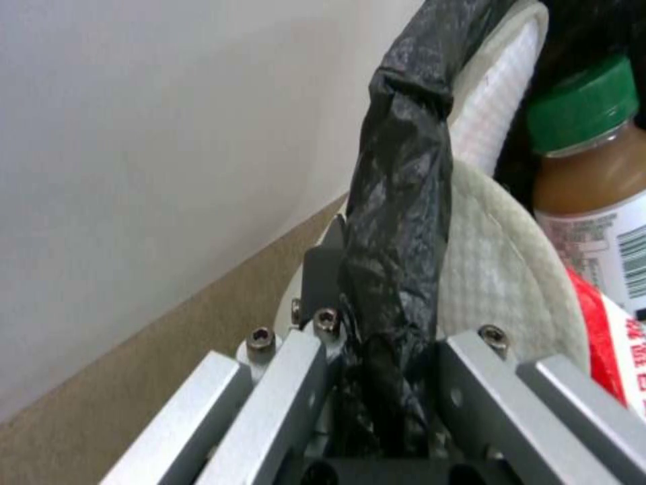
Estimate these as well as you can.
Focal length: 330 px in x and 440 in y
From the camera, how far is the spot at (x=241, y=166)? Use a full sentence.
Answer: From the lens, the spot at (x=241, y=166) is about 40.5 centimetres away.
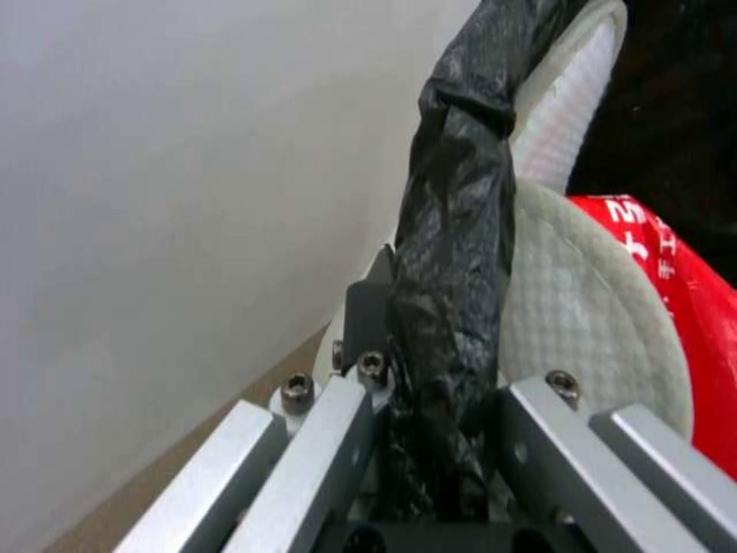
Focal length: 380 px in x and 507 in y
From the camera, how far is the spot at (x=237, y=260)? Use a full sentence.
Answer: From the lens, the spot at (x=237, y=260) is about 39.4 centimetres away.
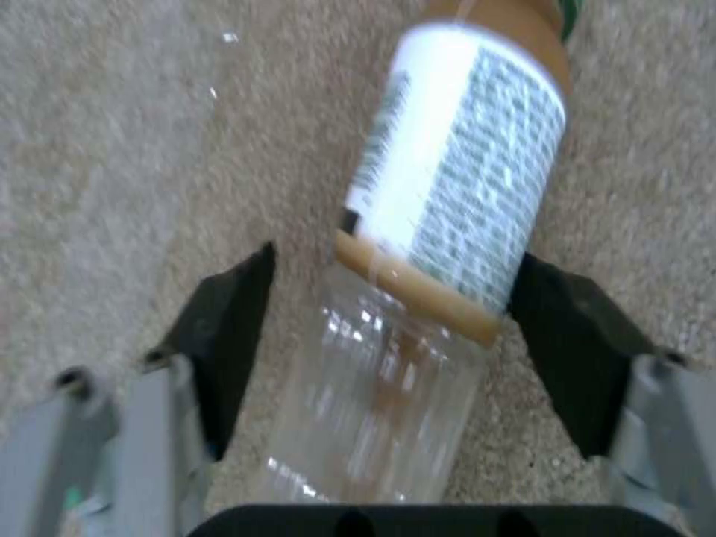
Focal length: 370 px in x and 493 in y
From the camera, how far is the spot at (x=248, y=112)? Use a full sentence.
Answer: From the lens, the spot at (x=248, y=112) is about 15.2 centimetres away.
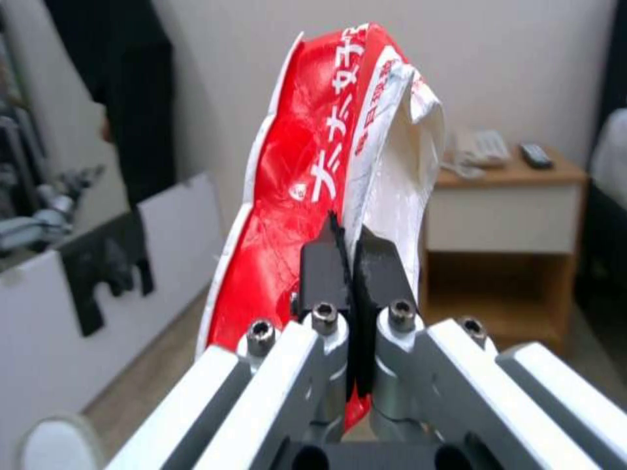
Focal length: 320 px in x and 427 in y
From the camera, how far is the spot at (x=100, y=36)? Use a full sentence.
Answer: From the lens, the spot at (x=100, y=36) is about 121.5 centimetres away.
